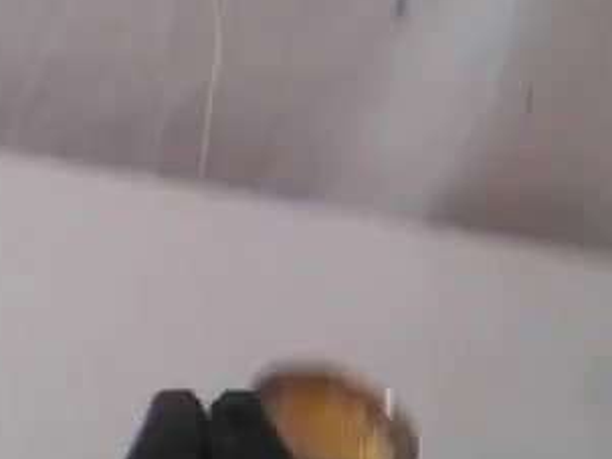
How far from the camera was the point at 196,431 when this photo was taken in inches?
4.07

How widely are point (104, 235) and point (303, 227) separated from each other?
6.64 inches

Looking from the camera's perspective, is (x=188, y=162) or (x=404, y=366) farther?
(x=188, y=162)

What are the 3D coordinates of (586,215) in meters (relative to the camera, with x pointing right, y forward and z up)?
(0.229, 0.856, 0.012)

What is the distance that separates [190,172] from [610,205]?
346 millimetres

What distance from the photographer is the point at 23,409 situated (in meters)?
0.485

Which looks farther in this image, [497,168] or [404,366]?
[497,168]

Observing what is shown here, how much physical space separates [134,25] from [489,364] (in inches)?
14.40

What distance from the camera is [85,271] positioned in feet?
2.078

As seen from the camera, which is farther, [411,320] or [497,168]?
[497,168]

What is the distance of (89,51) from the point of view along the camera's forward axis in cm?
76.7

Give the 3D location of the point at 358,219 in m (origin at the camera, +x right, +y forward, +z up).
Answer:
(0.043, 0.827, 0.008)

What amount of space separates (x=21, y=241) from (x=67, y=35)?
0.196 meters

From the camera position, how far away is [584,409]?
24.47 inches

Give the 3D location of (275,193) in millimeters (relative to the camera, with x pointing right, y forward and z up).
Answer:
(-25, 830, 30)

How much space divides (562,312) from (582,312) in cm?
1.9

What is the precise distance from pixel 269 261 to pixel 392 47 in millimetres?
204

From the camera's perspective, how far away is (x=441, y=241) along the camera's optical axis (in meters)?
0.823

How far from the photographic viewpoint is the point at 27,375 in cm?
51.2

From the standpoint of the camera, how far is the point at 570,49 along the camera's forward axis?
2.599ft

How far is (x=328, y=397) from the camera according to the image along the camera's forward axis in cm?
41.0
